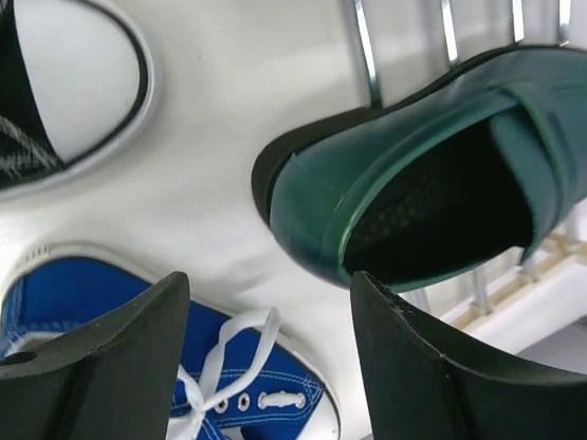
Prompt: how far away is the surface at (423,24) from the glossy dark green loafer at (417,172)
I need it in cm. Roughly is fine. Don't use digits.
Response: ten centimetres

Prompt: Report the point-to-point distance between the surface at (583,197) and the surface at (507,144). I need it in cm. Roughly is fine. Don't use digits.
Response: seven centimetres

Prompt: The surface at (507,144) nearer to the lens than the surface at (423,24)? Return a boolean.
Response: true

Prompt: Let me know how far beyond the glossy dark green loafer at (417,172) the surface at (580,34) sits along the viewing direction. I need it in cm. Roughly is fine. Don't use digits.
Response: nine centimetres

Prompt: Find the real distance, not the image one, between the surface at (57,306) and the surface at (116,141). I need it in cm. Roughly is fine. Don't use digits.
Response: eight centimetres

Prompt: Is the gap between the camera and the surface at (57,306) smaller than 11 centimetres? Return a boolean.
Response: false

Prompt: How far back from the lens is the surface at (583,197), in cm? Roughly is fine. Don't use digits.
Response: twenty-four centimetres

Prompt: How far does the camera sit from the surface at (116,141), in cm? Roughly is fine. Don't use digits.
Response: nineteen centimetres

